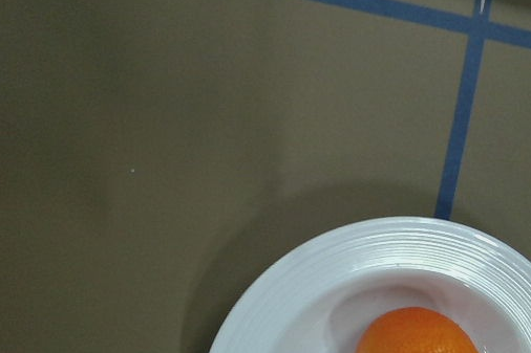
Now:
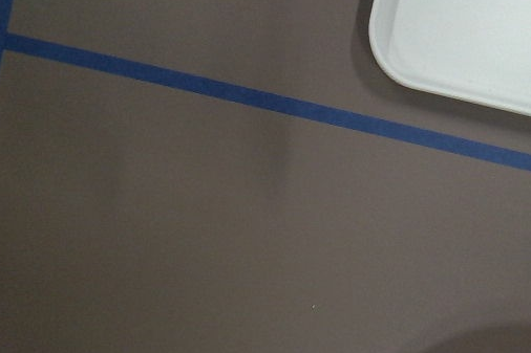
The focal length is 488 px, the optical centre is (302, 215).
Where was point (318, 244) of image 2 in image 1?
[130, 103]
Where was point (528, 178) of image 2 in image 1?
[357, 22]
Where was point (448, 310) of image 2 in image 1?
[280, 170]
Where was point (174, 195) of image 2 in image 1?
out of view
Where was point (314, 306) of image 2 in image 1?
[131, 173]
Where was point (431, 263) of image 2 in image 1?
[258, 119]
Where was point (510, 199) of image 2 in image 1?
[339, 45]
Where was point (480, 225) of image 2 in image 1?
[308, 76]
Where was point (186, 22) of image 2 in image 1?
out of view
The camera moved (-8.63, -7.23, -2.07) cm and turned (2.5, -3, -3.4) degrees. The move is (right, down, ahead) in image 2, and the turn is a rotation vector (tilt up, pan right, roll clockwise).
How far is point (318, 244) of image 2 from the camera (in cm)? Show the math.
Same point in image 1: (130, 103)
Lens distortion: small
Without the rotation = (130, 103) rotated by (-2.5, 3, 3.4) degrees = (166, 118)
Parallax in x = 166 - 318 = -152 px
Pixels from centre = 166 - 302 = -136 px
Depth = (focal length * move right - pixels from centre * move ahead) / parallax = (488 * (-8.63) - (-136) * (-2.07)) / (-152) = (-4211.44 - 281.52) / (-152) = -4492.96 / (-152) = 29.6 cm
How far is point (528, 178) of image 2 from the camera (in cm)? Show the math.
Same point in image 1: (357, 22)
Lens distortion: small
Without the rotation = (357, 22) rotated by (-2.5, 3, 3.4) degrees = (393, 49)
Parallax in x = 393 - 528 = -135 px
Pixels from centre = 393 - 302 = 91 px
Depth = (focal length * move right - pixels from centre * move ahead) / parallax = (488 * (-8.63) - 91 * (-2.07)) / (-135) = (-4211.44 - (-188.37)) / (-135) = -4023.07 / (-135) = 29.8 cm
